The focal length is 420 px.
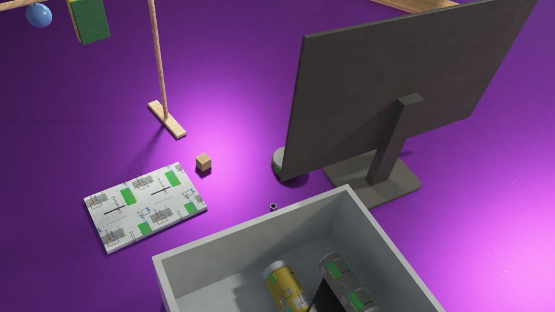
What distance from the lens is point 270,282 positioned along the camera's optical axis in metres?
0.82

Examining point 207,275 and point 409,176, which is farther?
point 409,176

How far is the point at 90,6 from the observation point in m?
0.80

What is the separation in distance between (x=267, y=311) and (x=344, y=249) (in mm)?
217

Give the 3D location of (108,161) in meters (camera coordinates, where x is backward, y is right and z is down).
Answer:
(-1.043, -0.422, 0.015)

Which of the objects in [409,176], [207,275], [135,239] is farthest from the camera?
[409,176]

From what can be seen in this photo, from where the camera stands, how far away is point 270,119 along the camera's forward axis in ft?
3.96

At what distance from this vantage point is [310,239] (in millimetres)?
924

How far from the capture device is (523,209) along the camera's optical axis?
107.0 cm

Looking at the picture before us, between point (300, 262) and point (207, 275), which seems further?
point (300, 262)

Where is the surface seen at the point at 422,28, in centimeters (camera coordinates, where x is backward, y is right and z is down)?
(-75.2, 26.1, -23.1)

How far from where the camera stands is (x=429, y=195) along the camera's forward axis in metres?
1.07

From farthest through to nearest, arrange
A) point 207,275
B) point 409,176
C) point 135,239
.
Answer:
point 409,176, point 135,239, point 207,275

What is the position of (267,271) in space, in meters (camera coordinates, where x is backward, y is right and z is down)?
(-0.830, -0.019, 0.230)

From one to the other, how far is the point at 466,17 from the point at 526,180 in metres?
0.58

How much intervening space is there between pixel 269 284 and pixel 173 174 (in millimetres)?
374

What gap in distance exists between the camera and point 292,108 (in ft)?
2.45

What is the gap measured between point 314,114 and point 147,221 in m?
0.45

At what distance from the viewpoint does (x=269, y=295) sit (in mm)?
846

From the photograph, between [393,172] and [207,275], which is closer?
[207,275]

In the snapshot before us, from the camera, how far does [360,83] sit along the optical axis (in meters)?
0.78

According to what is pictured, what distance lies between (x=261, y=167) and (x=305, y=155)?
0.24m

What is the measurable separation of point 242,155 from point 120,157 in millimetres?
308
